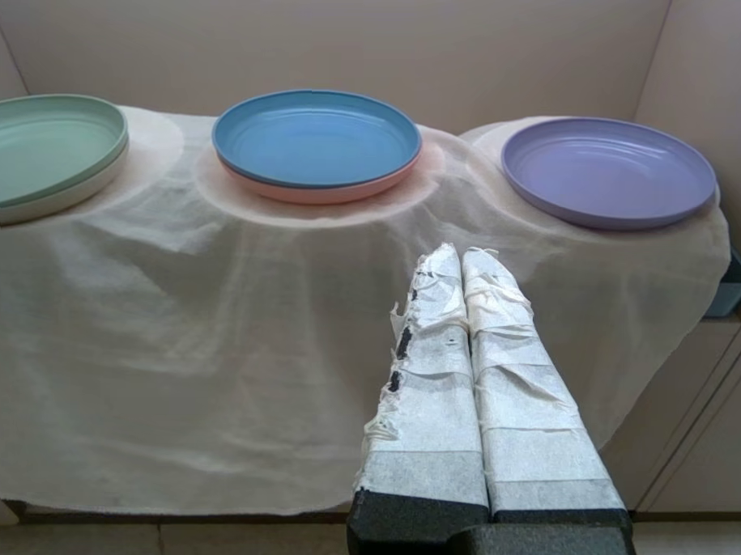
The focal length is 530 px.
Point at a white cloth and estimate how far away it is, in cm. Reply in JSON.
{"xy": [164, 341], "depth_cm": 42.9}
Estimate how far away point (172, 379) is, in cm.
43.1
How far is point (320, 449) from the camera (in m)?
0.47
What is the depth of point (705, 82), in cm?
55.2
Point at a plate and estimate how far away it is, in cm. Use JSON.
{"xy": [608, 167], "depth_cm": 53.3}
